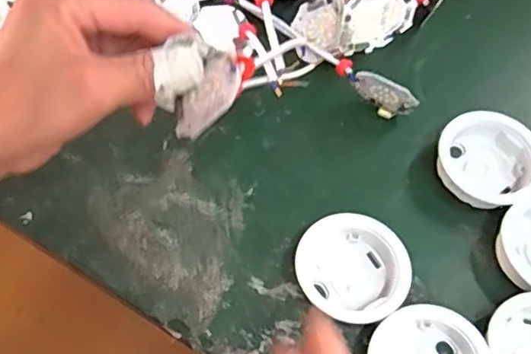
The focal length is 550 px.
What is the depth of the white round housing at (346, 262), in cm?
36.5
